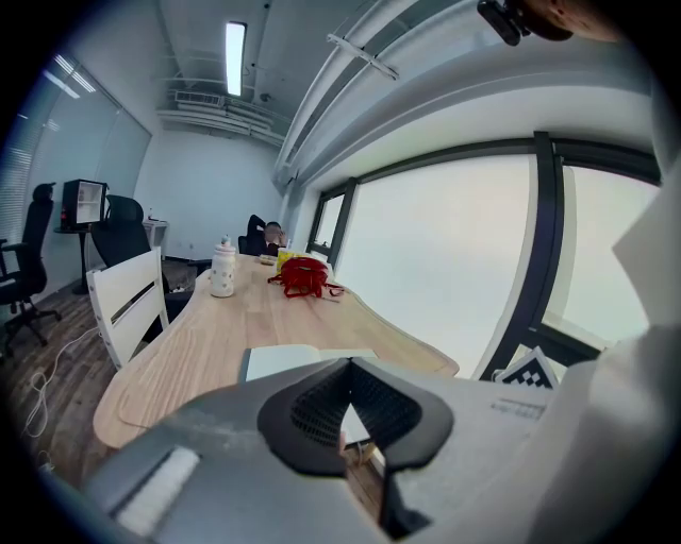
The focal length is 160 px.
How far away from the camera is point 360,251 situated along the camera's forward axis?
1520 millimetres

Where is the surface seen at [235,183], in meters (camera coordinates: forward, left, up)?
(2.482, 2.080, 1.774)

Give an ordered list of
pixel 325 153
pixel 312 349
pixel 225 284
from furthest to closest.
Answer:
pixel 325 153
pixel 225 284
pixel 312 349

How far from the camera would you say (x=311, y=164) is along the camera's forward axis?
6.340 ft

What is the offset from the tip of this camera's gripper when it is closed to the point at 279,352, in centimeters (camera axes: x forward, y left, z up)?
(18.8, 14.1, -10.4)

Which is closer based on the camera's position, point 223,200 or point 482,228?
point 482,228

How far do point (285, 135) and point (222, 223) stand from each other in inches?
80.90

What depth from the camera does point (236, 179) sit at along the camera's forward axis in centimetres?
246.6

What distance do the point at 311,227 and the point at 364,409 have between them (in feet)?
8.51

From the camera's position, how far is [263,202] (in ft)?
9.34

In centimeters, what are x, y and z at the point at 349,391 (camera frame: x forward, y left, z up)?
(9.8, -0.4, -8.1)

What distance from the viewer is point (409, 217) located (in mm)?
1069

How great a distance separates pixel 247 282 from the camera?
2.122ft

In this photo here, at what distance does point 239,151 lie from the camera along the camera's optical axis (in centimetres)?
232.3

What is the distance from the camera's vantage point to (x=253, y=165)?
100.01 inches

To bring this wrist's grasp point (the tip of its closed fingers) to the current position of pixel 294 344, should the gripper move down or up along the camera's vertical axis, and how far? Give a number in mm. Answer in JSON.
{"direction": "down", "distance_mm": 106}

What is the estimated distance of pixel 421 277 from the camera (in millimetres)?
931

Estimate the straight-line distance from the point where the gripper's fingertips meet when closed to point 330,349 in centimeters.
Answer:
29.1

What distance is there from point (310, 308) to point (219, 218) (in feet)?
10.52

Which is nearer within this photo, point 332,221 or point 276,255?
point 276,255

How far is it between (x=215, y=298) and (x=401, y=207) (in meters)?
1.25

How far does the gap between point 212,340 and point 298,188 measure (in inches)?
120.40

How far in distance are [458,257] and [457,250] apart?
4.3 cm

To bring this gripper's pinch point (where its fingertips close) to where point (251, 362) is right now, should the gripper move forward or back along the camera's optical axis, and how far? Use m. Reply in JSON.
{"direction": "forward", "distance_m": 0.139}

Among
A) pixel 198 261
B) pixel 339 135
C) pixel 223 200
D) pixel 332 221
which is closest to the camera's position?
pixel 198 261

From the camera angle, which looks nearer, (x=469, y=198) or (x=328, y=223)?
(x=469, y=198)

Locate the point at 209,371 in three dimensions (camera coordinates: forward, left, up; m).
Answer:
(0.197, 0.227, -0.161)
